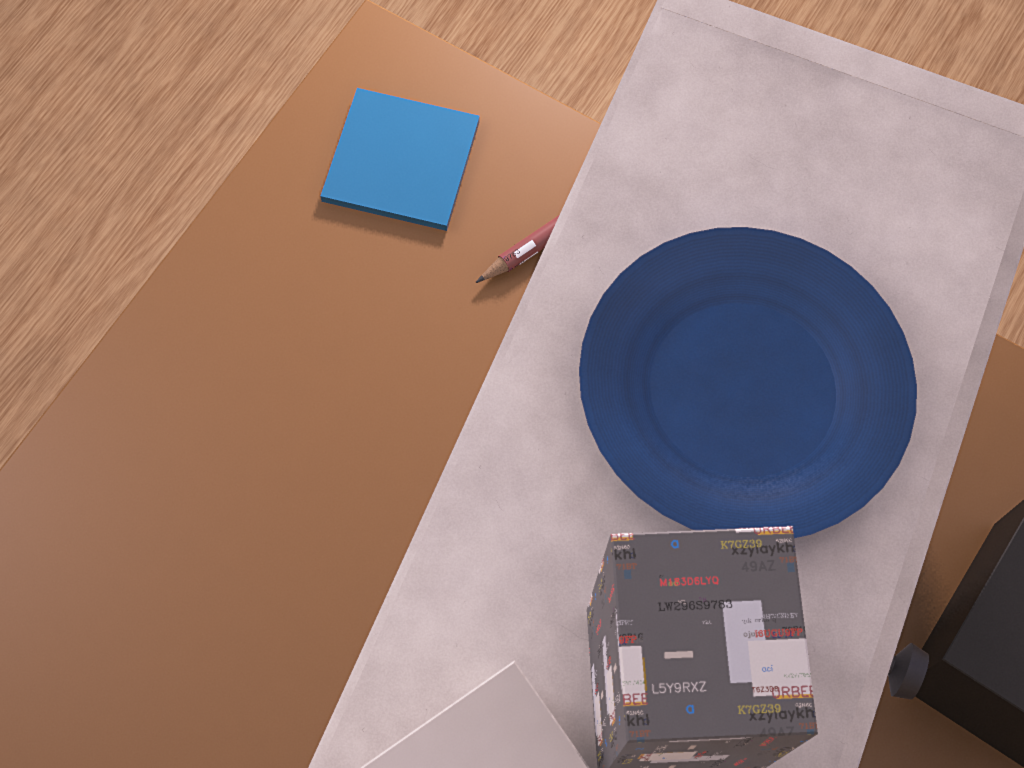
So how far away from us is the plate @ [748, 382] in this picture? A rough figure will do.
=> About 666 mm.
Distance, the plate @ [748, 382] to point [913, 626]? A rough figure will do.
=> About 393 mm.
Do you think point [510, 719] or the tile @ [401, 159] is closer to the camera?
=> Point [510, 719].
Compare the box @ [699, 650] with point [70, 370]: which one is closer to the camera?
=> The box @ [699, 650].
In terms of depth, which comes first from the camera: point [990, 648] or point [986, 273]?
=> Point [986, 273].
